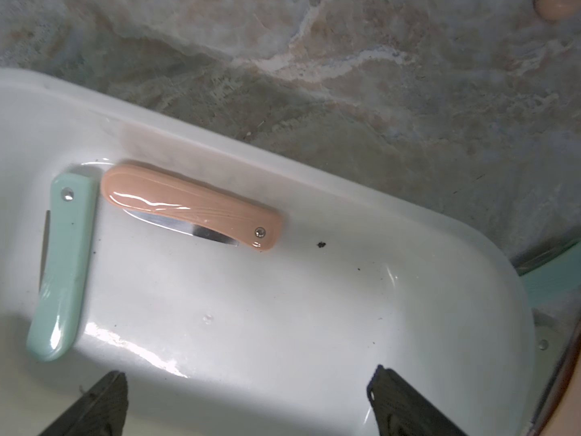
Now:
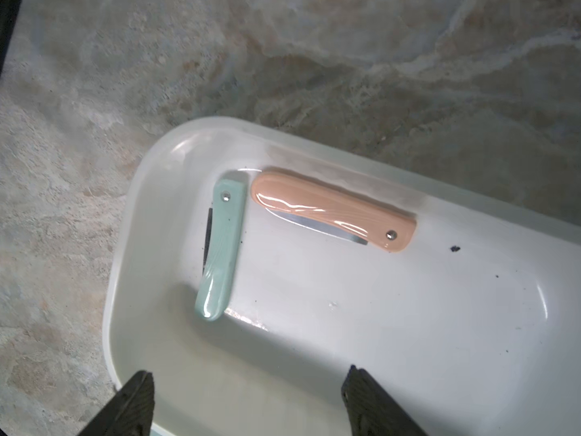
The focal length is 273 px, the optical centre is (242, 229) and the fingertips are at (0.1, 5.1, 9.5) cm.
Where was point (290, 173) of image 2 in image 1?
[150, 167]
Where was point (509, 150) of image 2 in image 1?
[357, 149]
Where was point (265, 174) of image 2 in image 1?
[119, 167]
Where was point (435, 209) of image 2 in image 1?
[301, 204]
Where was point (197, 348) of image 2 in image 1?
[36, 400]
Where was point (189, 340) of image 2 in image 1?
[24, 390]
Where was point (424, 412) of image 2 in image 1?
[310, 423]
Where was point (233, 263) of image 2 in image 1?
[81, 280]
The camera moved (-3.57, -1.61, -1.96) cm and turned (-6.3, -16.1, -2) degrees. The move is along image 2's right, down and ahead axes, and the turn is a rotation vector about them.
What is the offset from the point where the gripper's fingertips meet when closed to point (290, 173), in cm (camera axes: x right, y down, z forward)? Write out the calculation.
Same point in image 1: (150, 167)
Lens distortion: small
Corrected for the turn = (150, 167) rotated by (6.3, 16.1, 2) degrees = (231, 137)
Parallax in x = 231 - 290 = -59 px
Pixels from centre = 231 - 242 = -11 px
Depth = (focal length · move right - pixels from centre · move ahead) / parallax = (273 · (-3.57) - (-11) · (-1.96)) / (-59) = (-974.61 - 21.56) / (-59) = -996.17 / (-59) = 16.9 cm
Right of the camera ≈ 3.0 cm
Down from the camera ≈ -3.2 cm
From the fingertips = (right, down, depth) - fingertips = (3.0, -3.2, 16.9) - (0.1, 5.1, 9.5) = (2.9, -8.3, 7.4) cm
Between the fingers? no
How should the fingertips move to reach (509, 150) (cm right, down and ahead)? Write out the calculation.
Same point in image 1: (357, 149)
Lens distortion: small
Corrected for the turn = (357, 149) rotated by (6.3, 16.1, 2) degrees = (475, 102)
Parallax in y = 102 - 150 = -48 px
Pixels from centre = 102 - 229 = -127 px
Depth = (focal length · move down - pixels from centre · move ahead) / parallax = (273 · (-1.61) - (-127) · (-1.96)) / (-48) = (-439.53 - 248.92) / (-48) = -688.45 / (-48) = 14.3 cm
Right of the camera ≈ 14.0 cm
Down from the camera ≈ -3.9 cm
From the fingertips = (right, down, depth) - fingertips = (14.0, -3.9, 14.3) - (0.1, 5.1, 9.5) = (13.9, -9.0, 4.8) cm
Between the fingers? no
